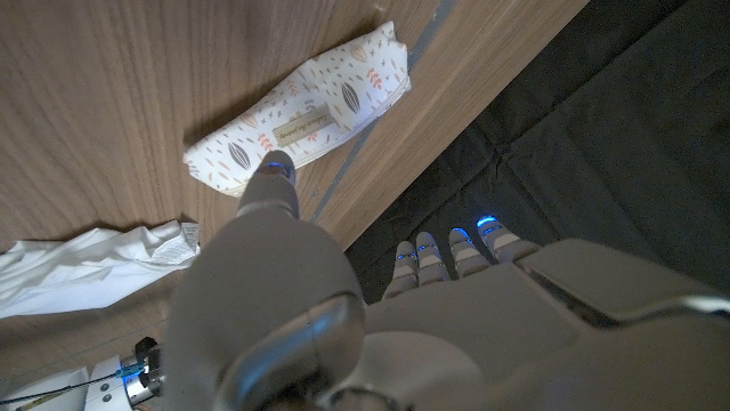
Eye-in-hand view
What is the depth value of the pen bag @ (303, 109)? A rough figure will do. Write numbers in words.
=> twenty-one centimetres
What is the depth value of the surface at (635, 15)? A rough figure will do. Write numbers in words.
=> thirty-seven centimetres
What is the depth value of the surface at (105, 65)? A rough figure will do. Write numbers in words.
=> fifteen centimetres
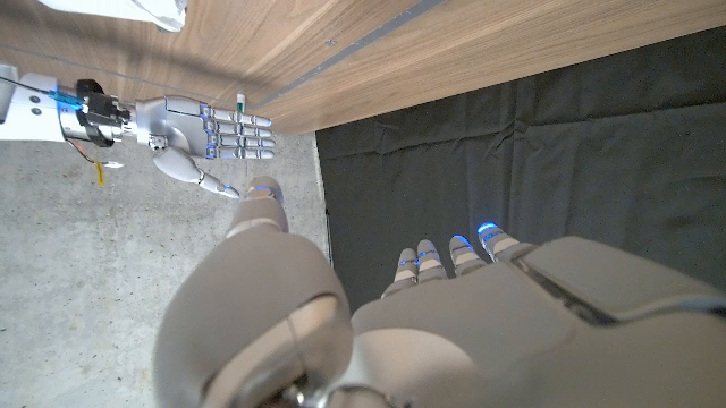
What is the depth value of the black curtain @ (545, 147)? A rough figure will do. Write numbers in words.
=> forty-nine centimetres
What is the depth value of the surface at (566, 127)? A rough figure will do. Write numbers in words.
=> forty-six centimetres
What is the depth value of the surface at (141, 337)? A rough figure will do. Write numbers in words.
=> sixty-seven centimetres
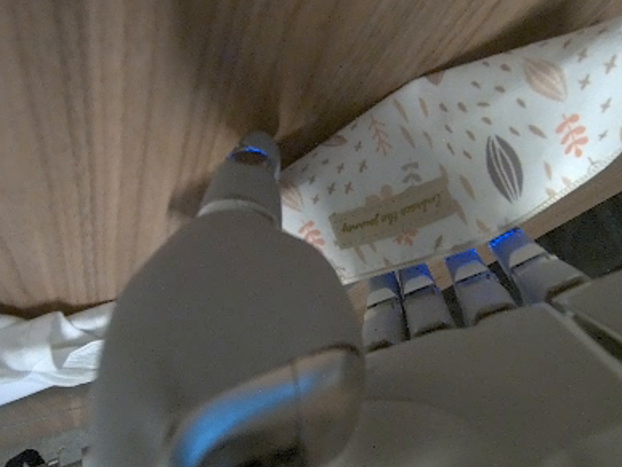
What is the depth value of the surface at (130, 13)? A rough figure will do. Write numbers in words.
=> ten centimetres
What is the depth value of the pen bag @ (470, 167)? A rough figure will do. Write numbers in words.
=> thirteen centimetres
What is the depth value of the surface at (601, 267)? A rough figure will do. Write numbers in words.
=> forty-five centimetres
